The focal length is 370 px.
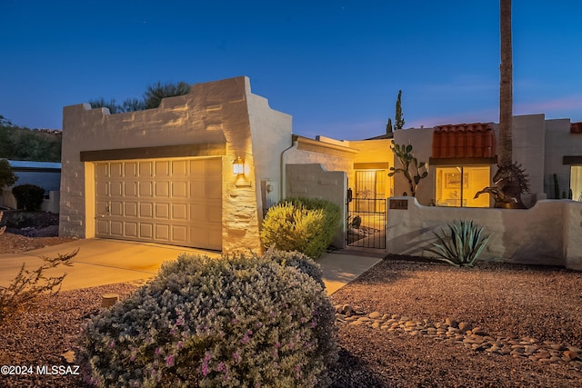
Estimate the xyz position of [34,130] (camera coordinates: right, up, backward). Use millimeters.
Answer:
(-25311, 6272, -36406)

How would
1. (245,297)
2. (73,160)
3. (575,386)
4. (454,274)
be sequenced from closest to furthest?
(245,297) → (575,386) → (454,274) → (73,160)

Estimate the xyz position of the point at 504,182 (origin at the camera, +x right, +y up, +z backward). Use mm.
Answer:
(5036, 279, -8727)

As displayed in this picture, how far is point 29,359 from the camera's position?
3.18 m

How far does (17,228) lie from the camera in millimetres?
13812

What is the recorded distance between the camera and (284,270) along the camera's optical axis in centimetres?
293

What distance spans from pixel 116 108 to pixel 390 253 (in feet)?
58.6

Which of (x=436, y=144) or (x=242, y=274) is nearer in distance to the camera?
(x=242, y=274)

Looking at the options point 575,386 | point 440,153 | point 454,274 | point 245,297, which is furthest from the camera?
point 440,153

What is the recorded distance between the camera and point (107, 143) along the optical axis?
34.2 ft

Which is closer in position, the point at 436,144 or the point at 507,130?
the point at 507,130

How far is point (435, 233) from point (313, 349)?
6.41 meters

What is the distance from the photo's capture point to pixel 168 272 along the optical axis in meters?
3.15

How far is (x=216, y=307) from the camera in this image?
2.35 meters

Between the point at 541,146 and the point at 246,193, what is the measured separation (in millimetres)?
10714

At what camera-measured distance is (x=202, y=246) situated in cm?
919

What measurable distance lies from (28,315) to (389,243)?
22.8ft

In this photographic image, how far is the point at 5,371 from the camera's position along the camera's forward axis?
2.92 meters

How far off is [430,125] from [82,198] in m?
13.1

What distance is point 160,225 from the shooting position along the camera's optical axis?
9875 mm

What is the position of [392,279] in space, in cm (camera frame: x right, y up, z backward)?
(178, -150, -650)

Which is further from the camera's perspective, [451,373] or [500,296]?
[500,296]

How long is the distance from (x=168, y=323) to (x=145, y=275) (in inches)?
211
